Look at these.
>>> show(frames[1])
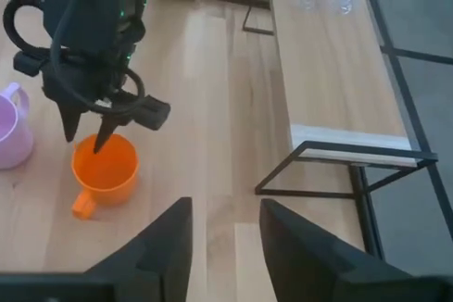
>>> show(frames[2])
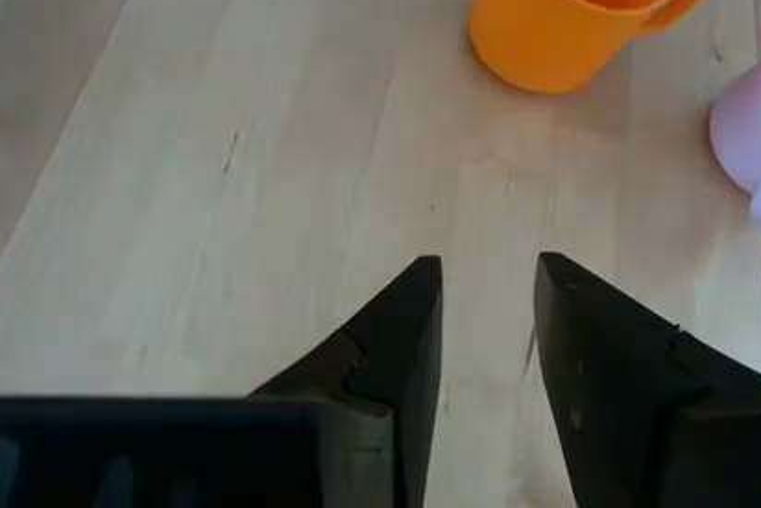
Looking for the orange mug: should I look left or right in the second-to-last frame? left
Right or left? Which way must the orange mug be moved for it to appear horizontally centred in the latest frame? left
